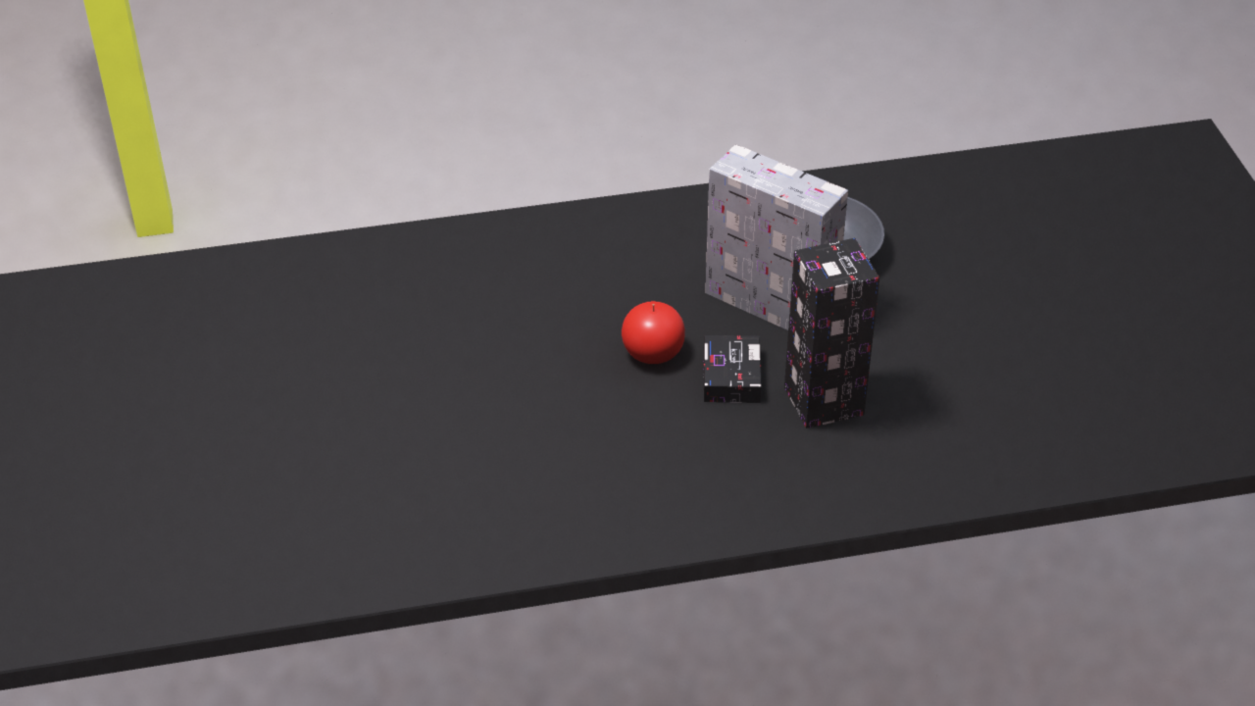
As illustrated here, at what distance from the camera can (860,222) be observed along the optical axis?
8.017ft

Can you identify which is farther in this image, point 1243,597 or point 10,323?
point 1243,597

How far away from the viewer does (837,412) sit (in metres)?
2.207

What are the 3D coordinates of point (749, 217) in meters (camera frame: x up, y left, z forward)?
(0.157, -0.141, 2.254)

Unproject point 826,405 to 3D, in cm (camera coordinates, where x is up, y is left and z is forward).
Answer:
(-5.9, -22.3, 219.3)

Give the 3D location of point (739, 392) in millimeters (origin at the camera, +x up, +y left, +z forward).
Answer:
(-45, -128, 2228)

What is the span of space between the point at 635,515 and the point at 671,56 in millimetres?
2286

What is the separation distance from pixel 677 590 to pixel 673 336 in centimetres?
99.2

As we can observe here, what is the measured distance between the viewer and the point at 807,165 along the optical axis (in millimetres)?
3965

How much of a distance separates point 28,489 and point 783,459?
83.3cm

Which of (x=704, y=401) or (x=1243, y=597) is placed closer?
(x=704, y=401)

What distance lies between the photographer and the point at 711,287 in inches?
93.12

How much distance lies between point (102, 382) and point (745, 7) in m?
2.430

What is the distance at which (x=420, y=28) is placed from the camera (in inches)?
170.34

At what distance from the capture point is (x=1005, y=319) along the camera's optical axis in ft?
7.685

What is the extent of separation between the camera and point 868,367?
2.171 m

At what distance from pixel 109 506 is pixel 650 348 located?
0.627 m

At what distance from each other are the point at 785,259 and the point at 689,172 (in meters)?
1.711

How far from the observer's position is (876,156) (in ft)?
13.075

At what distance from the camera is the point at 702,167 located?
3.961 m
